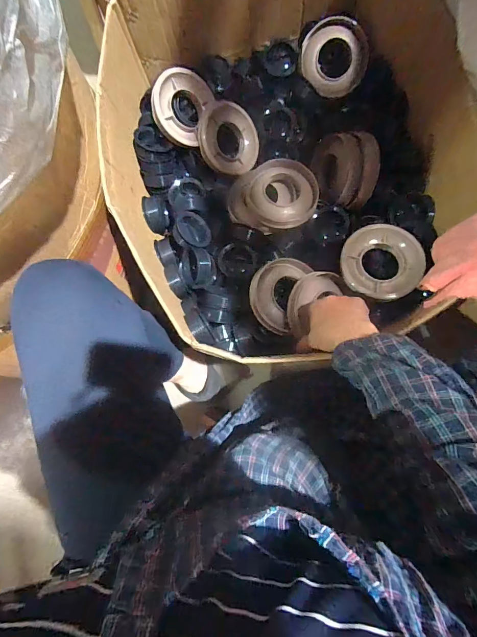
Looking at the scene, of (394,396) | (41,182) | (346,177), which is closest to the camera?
(394,396)

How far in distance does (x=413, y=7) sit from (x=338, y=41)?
0.411ft

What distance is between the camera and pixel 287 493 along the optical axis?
383mm

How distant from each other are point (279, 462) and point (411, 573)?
180 millimetres

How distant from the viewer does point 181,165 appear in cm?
65.4

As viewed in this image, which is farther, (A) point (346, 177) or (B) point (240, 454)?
(A) point (346, 177)

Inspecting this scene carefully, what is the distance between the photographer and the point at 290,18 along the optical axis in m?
0.67

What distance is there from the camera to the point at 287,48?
0.68m

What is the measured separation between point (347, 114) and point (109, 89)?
435 mm

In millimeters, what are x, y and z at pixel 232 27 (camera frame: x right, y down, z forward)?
(-12, -556, 659)

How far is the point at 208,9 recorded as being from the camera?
0.62m

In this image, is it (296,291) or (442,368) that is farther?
(296,291)

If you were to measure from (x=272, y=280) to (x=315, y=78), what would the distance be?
43.3 cm

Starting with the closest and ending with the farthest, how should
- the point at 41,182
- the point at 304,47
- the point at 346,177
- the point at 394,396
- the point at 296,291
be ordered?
1. the point at 394,396
2. the point at 41,182
3. the point at 296,291
4. the point at 346,177
5. the point at 304,47

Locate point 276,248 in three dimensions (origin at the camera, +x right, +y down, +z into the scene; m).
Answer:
(0.069, -0.129, 0.634)

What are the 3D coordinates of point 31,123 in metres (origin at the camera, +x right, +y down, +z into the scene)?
(-0.169, -0.160, 0.282)

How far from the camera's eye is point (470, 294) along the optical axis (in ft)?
1.44

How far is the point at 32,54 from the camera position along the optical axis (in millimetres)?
283

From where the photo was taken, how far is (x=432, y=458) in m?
0.30

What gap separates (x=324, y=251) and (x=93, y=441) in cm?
47.7

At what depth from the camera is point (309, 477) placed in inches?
15.65

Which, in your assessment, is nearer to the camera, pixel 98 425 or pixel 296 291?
pixel 98 425

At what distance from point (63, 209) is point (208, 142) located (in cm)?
31.0
